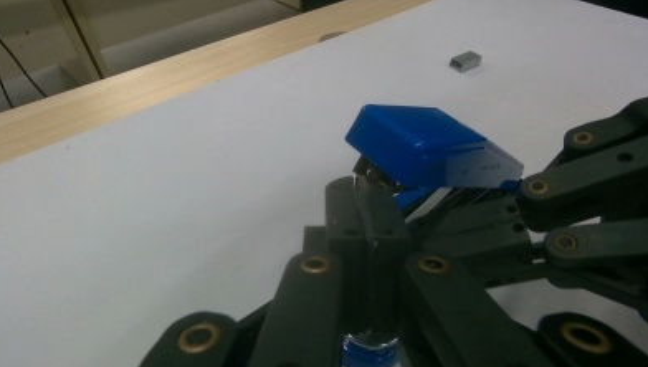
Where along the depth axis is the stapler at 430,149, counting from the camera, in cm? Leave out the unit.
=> 8.8
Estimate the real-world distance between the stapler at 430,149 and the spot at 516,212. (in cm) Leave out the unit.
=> 3.3
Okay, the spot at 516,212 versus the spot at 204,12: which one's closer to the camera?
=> spot at 516,212
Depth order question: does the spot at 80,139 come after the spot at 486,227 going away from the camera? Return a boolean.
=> True
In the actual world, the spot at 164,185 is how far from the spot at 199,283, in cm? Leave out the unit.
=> 6.8
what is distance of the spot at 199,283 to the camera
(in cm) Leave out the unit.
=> 16.0
